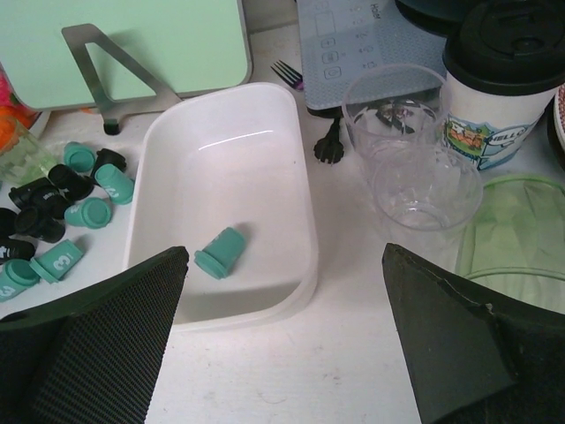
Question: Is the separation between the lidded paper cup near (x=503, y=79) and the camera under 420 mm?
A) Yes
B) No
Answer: A

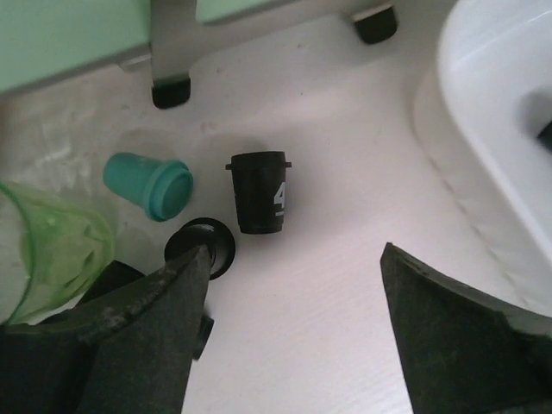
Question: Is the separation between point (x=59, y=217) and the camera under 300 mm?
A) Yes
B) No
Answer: A

